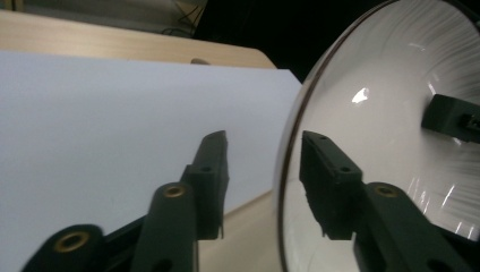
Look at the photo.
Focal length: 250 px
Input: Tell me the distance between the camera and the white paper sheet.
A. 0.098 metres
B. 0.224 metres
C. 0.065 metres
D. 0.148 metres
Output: B
